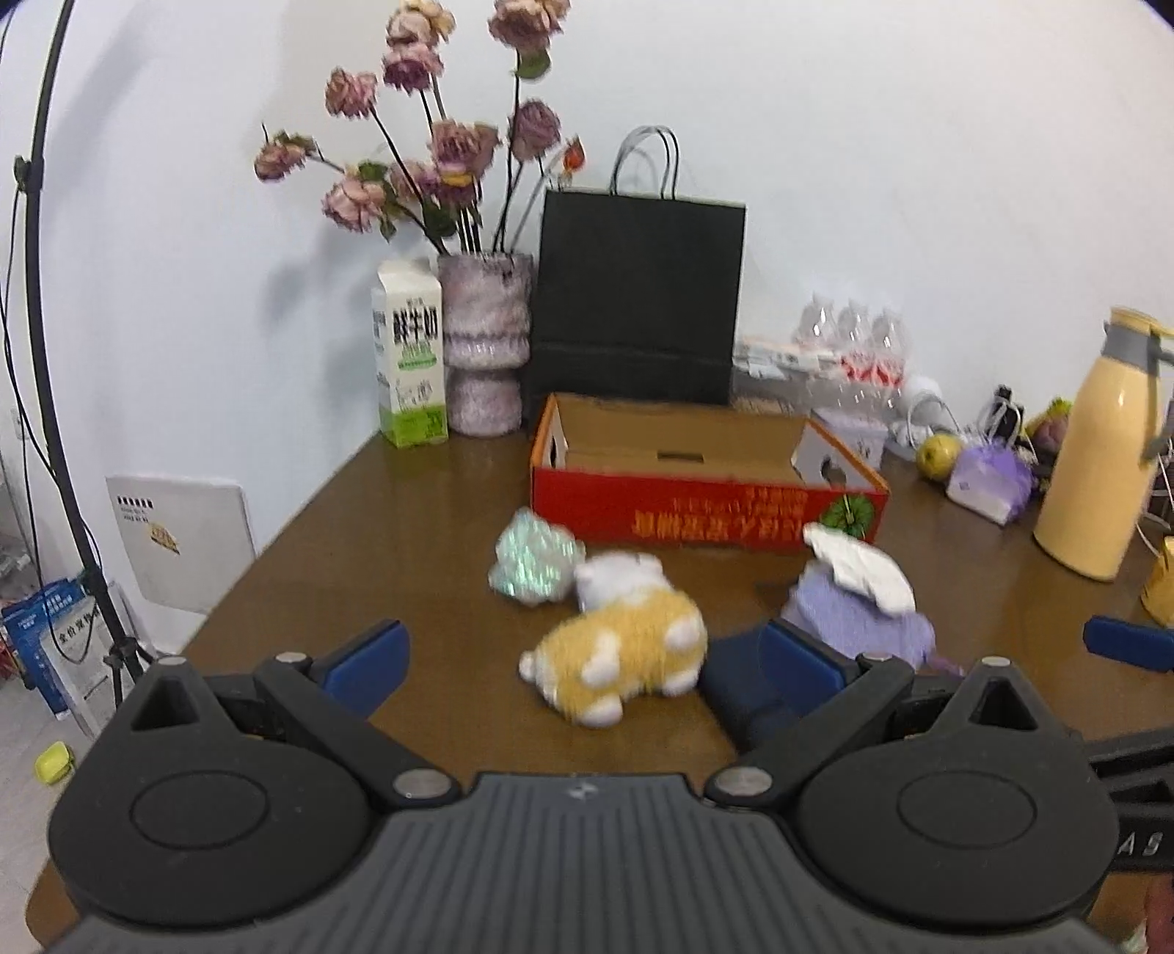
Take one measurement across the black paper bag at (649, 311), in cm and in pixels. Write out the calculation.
Physical size ≈ 25.8 cm
Endpoints: (530, 300), (736, 319)
Size in the image = √((736 - 530)² + (319 - 300)²) = 207 px
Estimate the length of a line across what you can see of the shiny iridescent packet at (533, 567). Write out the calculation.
Physical size ≈ 5.9 cm
Endpoints: (516, 601), (555, 525)
Size in the image = √((555 - 516)² + (601 - 525)²) = 85 px
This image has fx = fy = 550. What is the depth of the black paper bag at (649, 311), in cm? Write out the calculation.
Depth = focal length × physical size / size in the image = 550 × 25.8 / 207 = 68.6 cm
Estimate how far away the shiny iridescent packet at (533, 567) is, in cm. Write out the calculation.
Depth = focal length × physical size / size in the image = 550 × 5.9 / 85 = 38.2 cm
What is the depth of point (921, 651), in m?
0.340
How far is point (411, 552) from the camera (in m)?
0.455
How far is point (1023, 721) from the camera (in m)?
0.064
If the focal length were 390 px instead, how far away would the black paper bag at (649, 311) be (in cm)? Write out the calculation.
Depth = focal length × physical size / size in the image = 390 × 25.8 / 207 = 48.6 cm
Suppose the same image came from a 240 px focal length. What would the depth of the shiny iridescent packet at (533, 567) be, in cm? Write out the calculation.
Depth = focal length × physical size / size in the image = 240 × 5.9 / 85 = 16.7 cm
